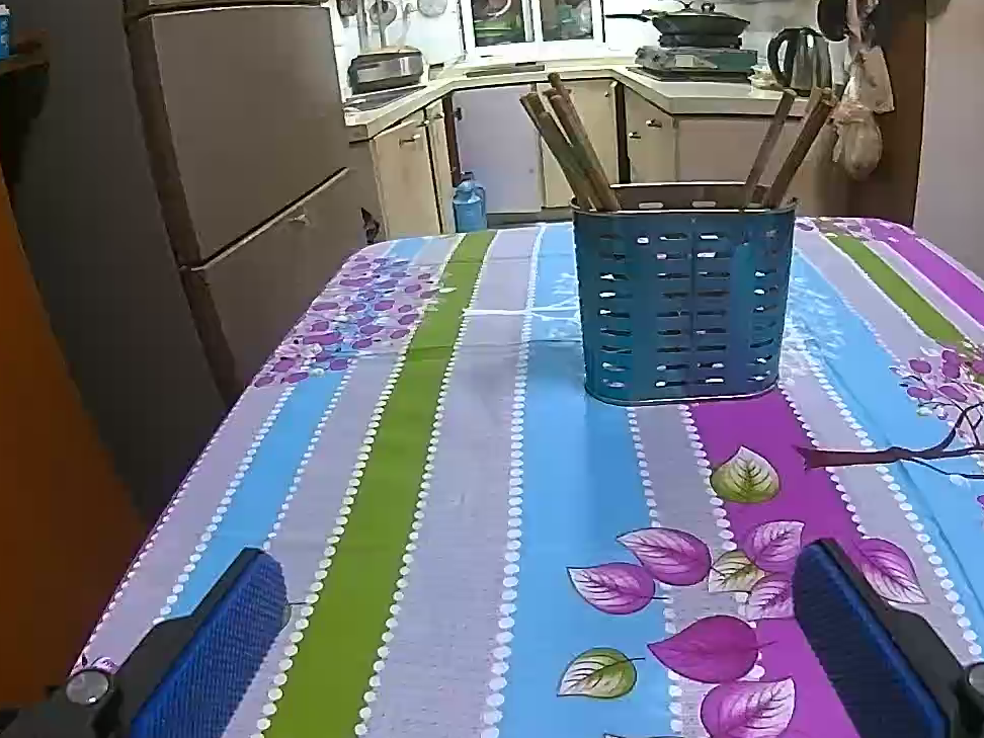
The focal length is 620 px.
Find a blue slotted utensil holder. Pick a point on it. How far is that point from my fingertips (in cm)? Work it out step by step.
Where the fingertips would meet: at (538, 545), depth ≈ 13.1 cm
Blue slotted utensil holder: at (684, 277), depth ≈ 39.5 cm
Forward = object depth - fingertip depth = 39.5 - 13.1 = 26.4 cm
Right of the fingertips ≈ 9.5 cm
Down from the fingertips ≈ -10.4 cm
Distance = sqrt(forward^2 + right^2 + down^2) = sqrt(26.4^2 + 9.5^2 + (-10.4)^2) = 29.9 cm
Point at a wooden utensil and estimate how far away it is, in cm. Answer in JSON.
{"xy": [566, 112], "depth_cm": 34.2}
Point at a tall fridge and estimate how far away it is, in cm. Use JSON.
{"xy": [172, 263], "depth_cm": 73.4}
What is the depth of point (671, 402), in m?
0.442
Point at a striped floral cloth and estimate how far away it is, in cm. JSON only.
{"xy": [544, 730], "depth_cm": 23.9}
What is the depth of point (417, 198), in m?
2.049
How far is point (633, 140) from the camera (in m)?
2.427
